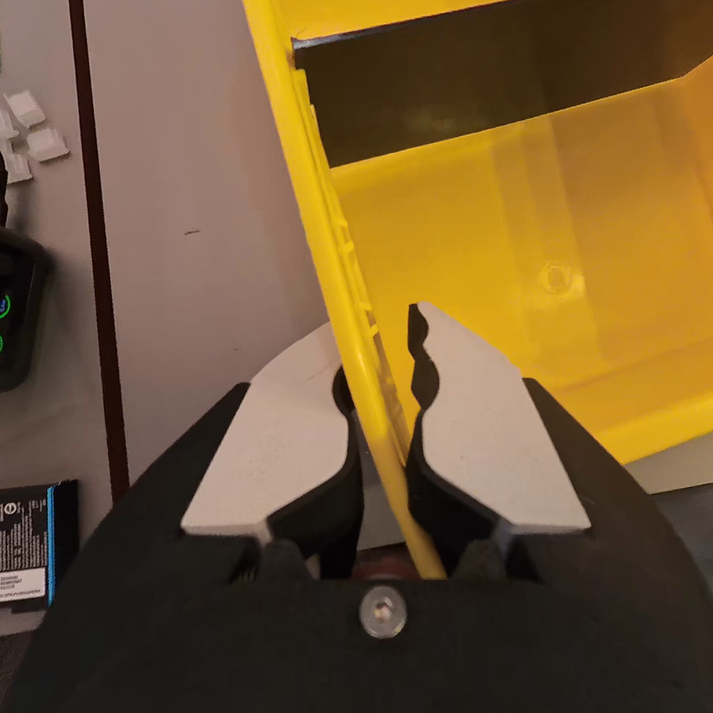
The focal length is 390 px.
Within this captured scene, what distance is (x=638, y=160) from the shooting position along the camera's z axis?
174mm

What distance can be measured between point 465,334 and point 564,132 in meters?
0.14

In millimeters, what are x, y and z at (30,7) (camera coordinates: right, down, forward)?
(-173, -188, 216)

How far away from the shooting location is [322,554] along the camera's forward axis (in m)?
0.19

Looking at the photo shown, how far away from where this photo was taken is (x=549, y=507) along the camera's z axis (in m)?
0.06

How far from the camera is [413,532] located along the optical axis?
9.6 cm

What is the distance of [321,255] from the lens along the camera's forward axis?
0.09 metres

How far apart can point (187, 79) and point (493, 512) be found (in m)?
0.25

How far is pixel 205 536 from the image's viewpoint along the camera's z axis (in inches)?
2.54

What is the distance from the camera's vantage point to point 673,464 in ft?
0.63

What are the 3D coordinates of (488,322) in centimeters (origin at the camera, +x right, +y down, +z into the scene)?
(6.4, -1.6, 17.8)

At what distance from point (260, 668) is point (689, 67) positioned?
262 millimetres

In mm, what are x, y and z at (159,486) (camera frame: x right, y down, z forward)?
(-34, 23, 73)

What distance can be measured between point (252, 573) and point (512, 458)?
5.0cm

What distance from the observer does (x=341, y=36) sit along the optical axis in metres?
0.10

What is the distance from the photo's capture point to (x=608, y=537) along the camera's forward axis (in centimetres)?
5.9
